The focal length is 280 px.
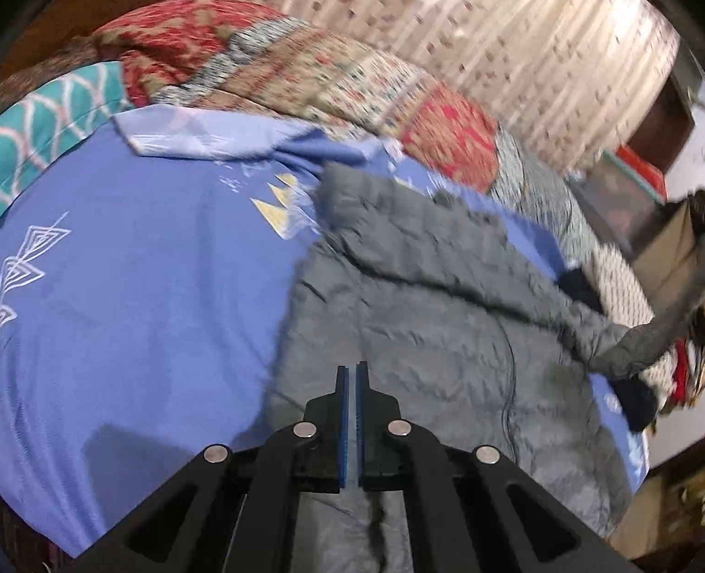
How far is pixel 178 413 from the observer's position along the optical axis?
0.499 ft

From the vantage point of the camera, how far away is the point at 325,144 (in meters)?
0.424

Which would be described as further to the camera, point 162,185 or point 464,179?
point 464,179

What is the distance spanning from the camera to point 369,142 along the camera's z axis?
1.483 ft

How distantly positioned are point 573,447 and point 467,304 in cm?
23.4

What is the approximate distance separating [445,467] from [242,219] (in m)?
0.305

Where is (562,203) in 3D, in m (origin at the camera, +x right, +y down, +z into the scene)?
(0.617, -0.252, 0.644)

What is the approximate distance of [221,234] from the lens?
27.1 cm

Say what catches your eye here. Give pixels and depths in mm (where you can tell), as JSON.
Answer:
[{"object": "grey quilted jacket", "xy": [441, 312], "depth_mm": 285}, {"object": "blue bedsheet", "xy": [142, 289], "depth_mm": 195}, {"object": "teal patterned pillow", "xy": [36, 127]}]

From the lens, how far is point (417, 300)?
284 mm

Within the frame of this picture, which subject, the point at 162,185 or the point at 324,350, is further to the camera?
the point at 162,185

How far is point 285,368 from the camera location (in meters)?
0.192

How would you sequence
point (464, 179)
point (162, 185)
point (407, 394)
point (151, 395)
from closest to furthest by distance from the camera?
point (151, 395), point (407, 394), point (162, 185), point (464, 179)

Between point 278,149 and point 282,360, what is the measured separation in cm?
33.8

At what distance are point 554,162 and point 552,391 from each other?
1.567 m

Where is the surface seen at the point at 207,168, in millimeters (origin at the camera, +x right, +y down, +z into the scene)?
(-201, -167, 336)

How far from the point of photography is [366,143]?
44.5 centimetres

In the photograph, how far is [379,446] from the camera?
2.84 inches
